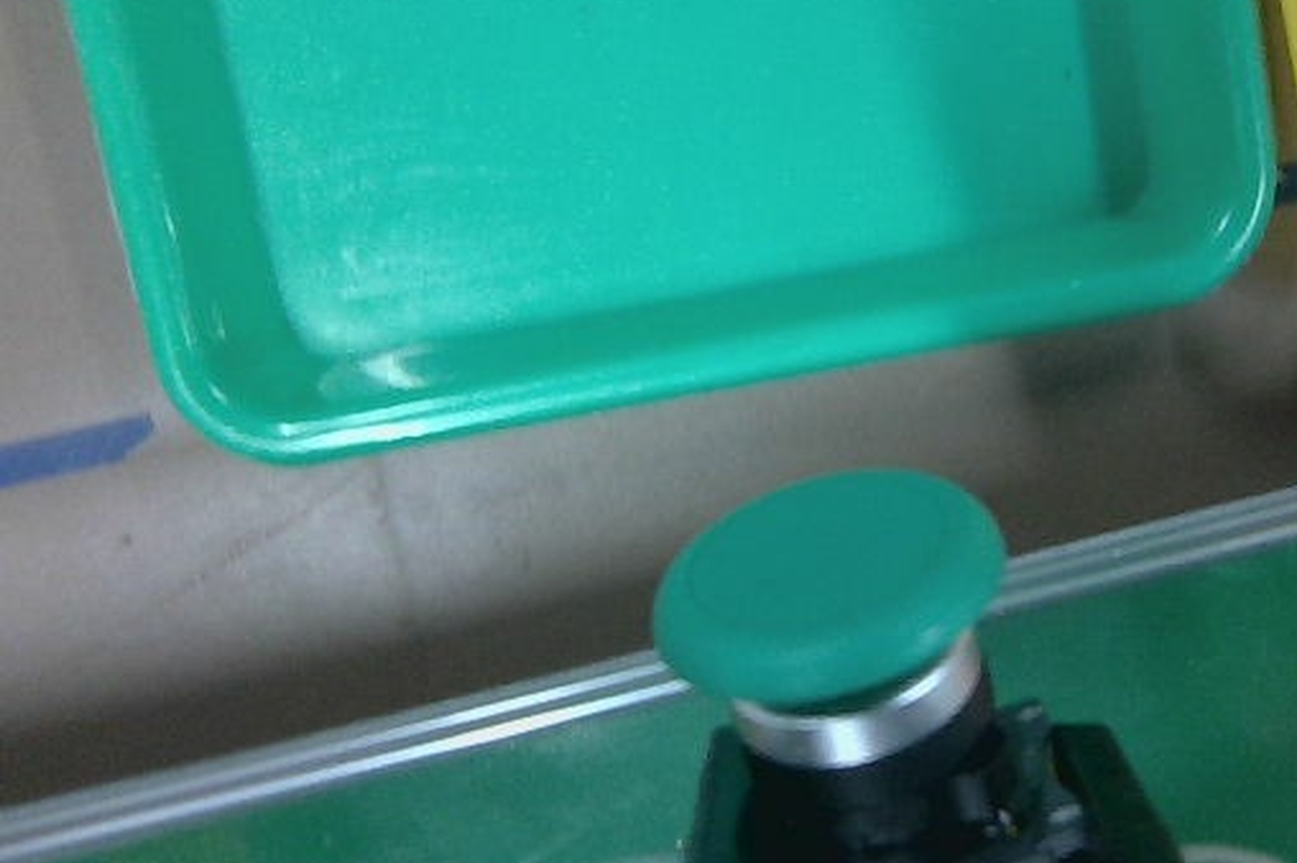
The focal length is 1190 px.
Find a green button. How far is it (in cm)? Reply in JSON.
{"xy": [836, 585], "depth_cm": 13.4}
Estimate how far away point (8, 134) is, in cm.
27.7
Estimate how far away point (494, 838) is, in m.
0.229
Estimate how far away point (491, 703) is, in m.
0.243
